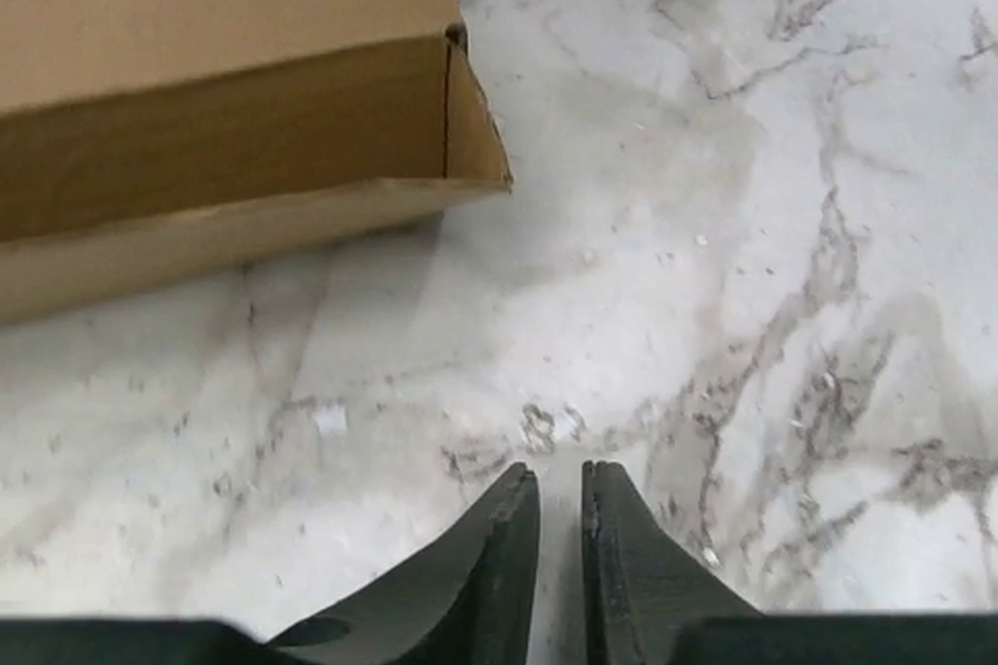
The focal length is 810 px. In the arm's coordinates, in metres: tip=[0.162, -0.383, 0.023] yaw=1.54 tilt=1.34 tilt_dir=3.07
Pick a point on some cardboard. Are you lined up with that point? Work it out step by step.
Cardboard: pixel (174, 56)
Where the gripper would land if lowered vertically: (551, 500)
Offset right in the picture ≈ -0.068 m
Offset up in the picture ≈ 0.049 m
Picture right, in the arm's axes = (cos(yaw), sin(yaw)) = (cos(1.54), sin(1.54)) = (0.031, 1.000)
Picture up, in the arm's axes = (-sin(yaw), cos(yaw)) = (-1.000, 0.031)
Move = offset right × picture right + offset up × picture up = -0.068 × (0.031, 1.000) + 0.049 × (-1.000, 0.031) = (-0.051, -0.066) m
New position = tip + move = (0.162, -0.383) + (-0.051, -0.066) = (0.111, -0.449) m
Length of the move = √((-0.051)² + (-0.066)²) = 0.083 m
Lined up (within 0.02 m)? 0.083 ≥ 0.02, so no
